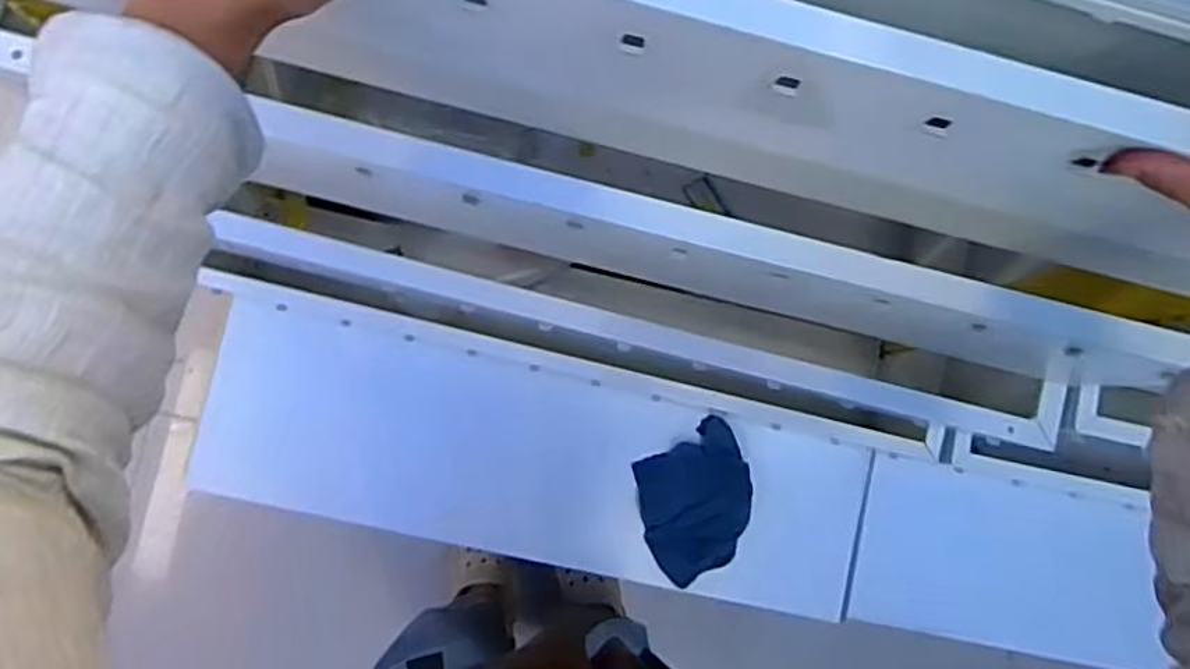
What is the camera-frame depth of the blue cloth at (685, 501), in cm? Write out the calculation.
Edges: (663, 451), (725, 566)
True span parallel to the image plane ≈ 17.2 cm
Span in pixels = √((725 − 663)² + (566 − 451)²) = 131 px
Focal length ≈ 840 px
Distance = focal length × true span ÷ span in pixels = 840 × 17.2 ÷ 131 = 110.3 cm
